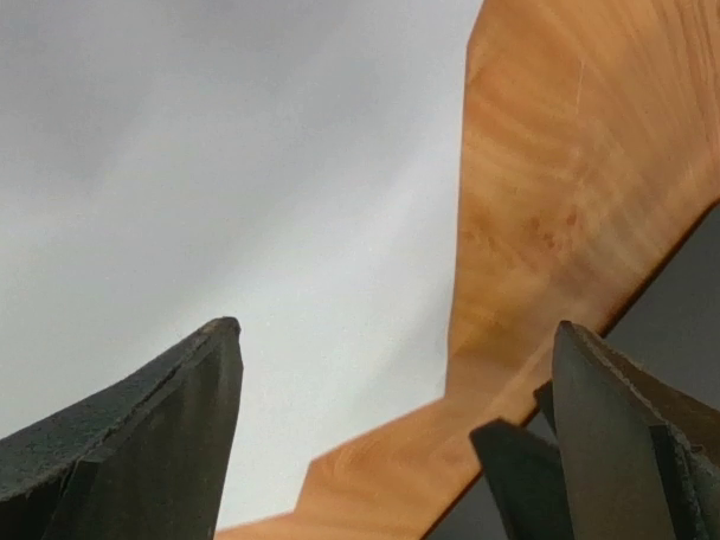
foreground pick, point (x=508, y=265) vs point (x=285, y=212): point (x=285, y=212)
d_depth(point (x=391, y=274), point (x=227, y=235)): 1.6 in
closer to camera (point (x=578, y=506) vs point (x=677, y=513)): point (x=677, y=513)
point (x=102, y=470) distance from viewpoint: 3.2 in
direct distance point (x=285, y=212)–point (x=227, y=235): 0.6 in
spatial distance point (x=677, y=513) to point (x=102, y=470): 2.4 in
